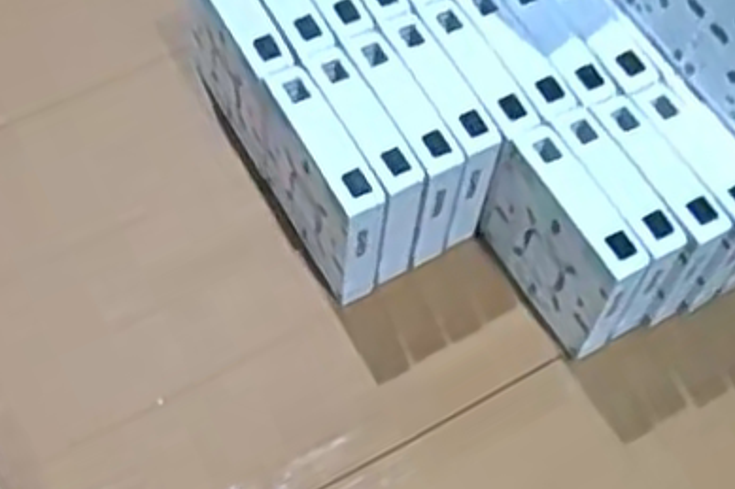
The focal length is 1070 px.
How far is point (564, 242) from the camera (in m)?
0.509
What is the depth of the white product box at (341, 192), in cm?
52.6
